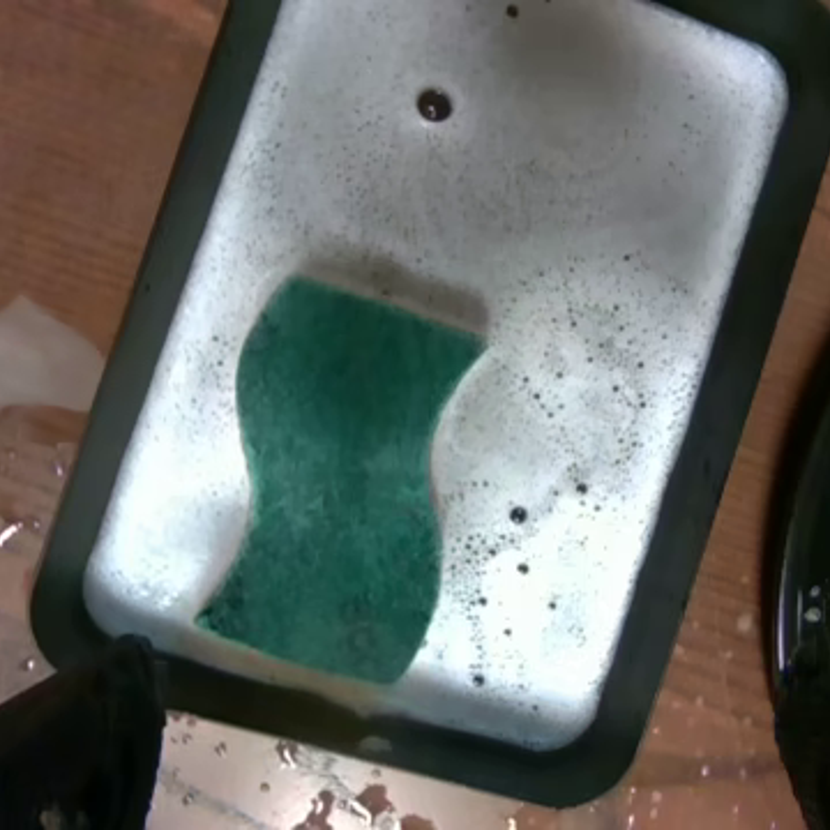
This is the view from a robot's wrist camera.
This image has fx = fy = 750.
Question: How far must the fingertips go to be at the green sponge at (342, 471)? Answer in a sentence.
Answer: The green sponge at (342, 471) lies roughly 0.156 m from the fingertips.

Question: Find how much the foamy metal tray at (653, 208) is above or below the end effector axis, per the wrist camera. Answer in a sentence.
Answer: Measured in the wrist cam image, the foamy metal tray at (653, 208)'s vertical distance from the end effector's aim line is 0.023 m up.

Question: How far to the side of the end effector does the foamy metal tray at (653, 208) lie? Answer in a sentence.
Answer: Centering the tool tip on the foamy metal tray at (653, 208) calls for a sideways translation of 0.063 m to the right.

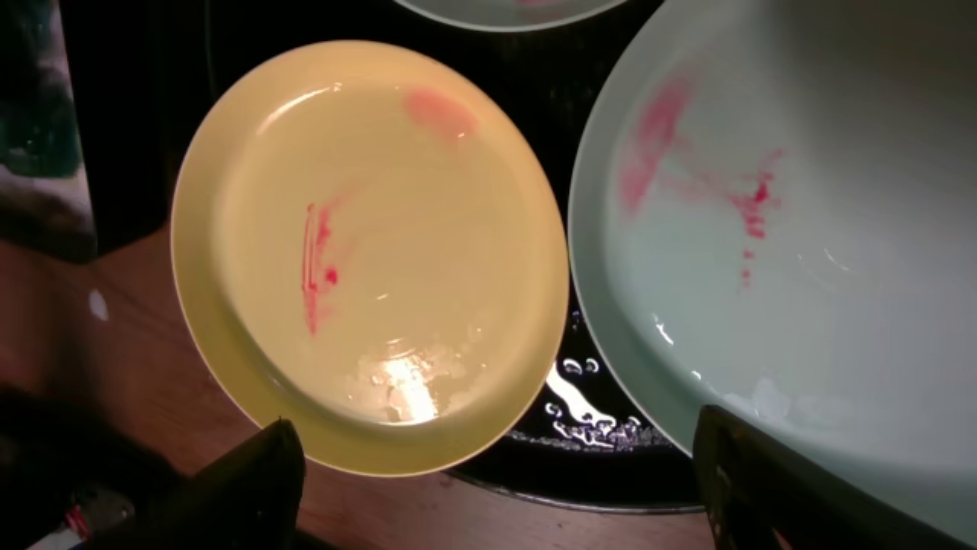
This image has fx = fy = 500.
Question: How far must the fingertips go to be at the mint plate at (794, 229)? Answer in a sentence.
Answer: The mint plate at (794, 229) lies roughly 0.133 m from the fingertips.

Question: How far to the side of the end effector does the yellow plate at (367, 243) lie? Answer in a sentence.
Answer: Centering the tool tip on the yellow plate at (367, 243) calls for a sideways translation of 0.053 m to the left.

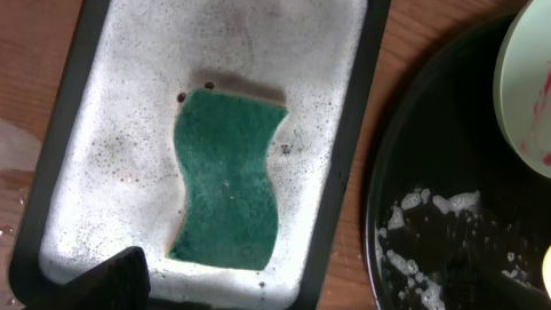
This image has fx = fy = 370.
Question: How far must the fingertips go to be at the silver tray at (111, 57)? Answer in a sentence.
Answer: The silver tray at (111, 57) lies roughly 0.208 m from the fingertips.

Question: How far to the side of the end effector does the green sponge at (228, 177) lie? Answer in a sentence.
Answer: Centering the tool tip on the green sponge at (228, 177) calls for a sideways translation of 0.045 m to the left.

